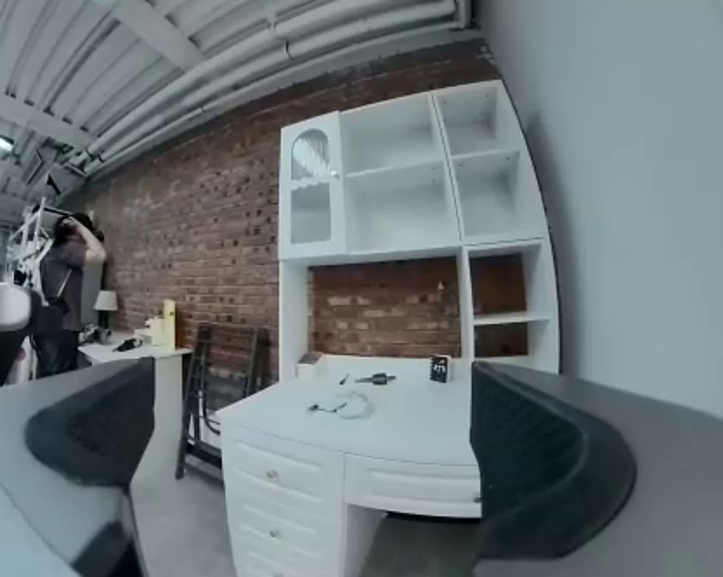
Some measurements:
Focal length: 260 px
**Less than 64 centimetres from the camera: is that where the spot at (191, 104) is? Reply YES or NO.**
NO.

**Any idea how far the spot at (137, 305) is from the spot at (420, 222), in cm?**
218.4

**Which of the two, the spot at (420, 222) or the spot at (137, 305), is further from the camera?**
spot at (137, 305)

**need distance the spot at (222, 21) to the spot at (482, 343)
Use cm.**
243.3

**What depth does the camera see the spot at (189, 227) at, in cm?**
155.8

